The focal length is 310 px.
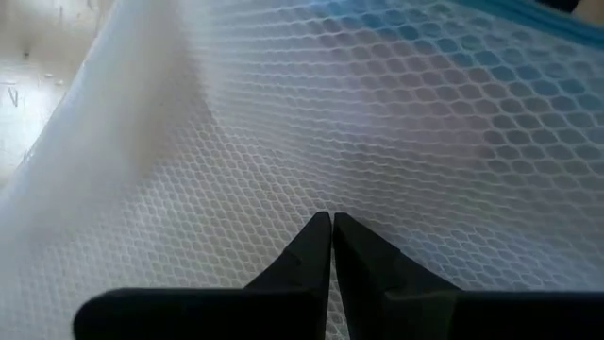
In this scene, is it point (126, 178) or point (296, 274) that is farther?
point (126, 178)

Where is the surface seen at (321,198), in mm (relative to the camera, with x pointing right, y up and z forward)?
(7, -10, 119)

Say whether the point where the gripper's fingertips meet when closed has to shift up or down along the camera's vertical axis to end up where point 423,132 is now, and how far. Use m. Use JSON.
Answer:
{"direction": "up", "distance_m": 0.033}

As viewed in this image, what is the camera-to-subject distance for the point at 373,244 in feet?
0.254

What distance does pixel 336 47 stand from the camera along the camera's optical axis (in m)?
0.121

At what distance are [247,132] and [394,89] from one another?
6.2 centimetres

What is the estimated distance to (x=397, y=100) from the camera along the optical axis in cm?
11.3

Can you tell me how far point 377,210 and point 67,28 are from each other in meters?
0.178

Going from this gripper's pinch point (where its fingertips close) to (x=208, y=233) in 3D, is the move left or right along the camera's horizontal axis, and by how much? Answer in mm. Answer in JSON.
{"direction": "left", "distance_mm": 50}

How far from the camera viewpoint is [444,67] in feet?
0.358

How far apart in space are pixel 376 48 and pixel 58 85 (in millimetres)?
153

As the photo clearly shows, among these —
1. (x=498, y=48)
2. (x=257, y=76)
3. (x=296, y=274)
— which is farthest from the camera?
(x=257, y=76)

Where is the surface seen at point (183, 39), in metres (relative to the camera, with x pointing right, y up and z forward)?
(-0.056, 0.062, 0.142)

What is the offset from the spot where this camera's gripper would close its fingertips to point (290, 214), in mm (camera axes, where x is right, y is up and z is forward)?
(-16, 3, 11)

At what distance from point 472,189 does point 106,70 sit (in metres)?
0.169

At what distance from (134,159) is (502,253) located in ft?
0.504

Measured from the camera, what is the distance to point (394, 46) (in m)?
0.115

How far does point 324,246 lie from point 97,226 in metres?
0.115

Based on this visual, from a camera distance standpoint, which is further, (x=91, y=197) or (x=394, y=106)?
(x=91, y=197)

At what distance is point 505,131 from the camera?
0.104m

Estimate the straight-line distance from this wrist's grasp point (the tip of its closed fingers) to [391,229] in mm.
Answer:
22

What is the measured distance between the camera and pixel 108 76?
0.479 ft

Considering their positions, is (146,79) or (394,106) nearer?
(394,106)

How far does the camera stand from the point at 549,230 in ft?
0.327

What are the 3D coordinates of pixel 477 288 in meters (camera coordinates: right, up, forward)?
(0.058, -0.039, 0.102)

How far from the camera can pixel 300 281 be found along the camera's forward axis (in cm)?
5.9

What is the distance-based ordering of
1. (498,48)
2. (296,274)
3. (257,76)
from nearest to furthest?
1. (296,274)
2. (498,48)
3. (257,76)
